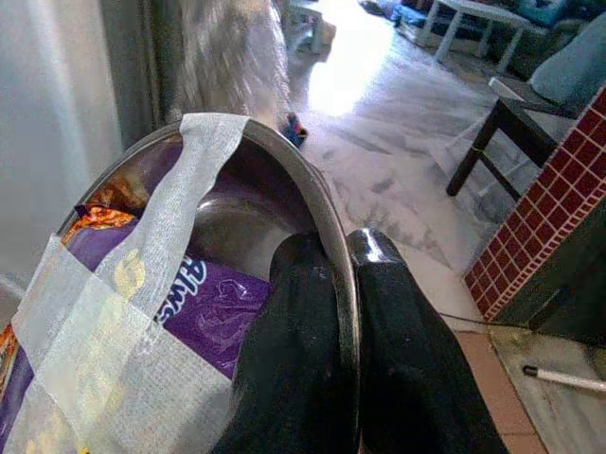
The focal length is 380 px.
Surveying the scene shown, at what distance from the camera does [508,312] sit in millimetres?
1097

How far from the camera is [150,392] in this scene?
0.10 meters

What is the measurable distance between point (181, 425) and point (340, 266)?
0.06 m

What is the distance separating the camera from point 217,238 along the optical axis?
0.487 feet

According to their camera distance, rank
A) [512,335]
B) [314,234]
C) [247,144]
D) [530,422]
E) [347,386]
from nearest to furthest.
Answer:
[347,386] → [314,234] → [247,144] → [530,422] → [512,335]

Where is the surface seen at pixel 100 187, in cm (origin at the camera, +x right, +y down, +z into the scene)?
(-8.5, -1.5, 16.3)

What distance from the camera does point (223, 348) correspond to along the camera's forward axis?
101mm

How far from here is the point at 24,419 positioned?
122 mm

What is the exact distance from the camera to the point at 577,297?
3.363 feet

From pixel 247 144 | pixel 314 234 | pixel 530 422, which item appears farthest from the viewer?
pixel 530 422

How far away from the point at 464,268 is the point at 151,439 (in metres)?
1.32

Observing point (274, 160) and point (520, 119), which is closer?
point (274, 160)

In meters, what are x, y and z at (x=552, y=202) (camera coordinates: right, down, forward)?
(0.597, -0.048, 0.929)

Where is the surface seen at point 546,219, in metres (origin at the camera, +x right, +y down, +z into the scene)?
(0.590, -0.007, 0.939)

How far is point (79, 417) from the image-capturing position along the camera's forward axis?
10.9cm

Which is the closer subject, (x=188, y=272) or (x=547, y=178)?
(x=188, y=272)

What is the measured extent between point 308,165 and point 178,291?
0.05 m

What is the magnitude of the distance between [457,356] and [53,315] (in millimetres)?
133

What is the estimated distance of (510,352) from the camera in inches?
42.14

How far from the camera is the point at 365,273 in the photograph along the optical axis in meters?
0.08

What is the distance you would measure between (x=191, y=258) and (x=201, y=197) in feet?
0.06

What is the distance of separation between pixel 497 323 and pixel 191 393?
48.10 inches

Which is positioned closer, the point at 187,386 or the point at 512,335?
the point at 187,386
